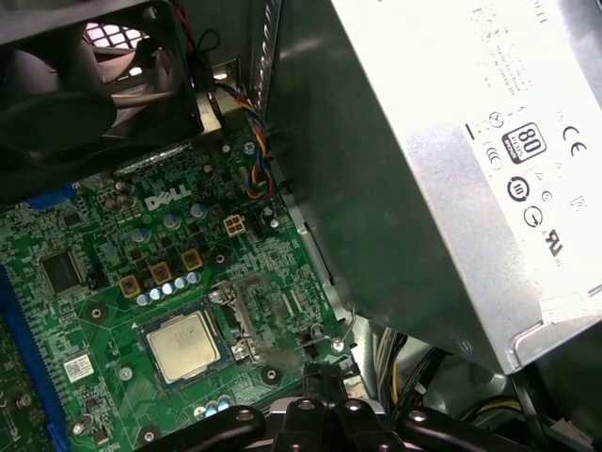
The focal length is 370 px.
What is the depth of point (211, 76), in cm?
13.7
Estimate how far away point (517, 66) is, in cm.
10.2
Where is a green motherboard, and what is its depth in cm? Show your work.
Pixel: (167, 289)
Edges: (35, 345), (303, 246)
Apparent size = sqrt((303 - 35)^2 + (345 - 246)^2) = 286 px
Physical size ≈ 16.0 cm
Depth = focal length * physical size / apparent size = 370 * 16.0 / 286 = 20.7 cm
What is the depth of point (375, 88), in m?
0.095
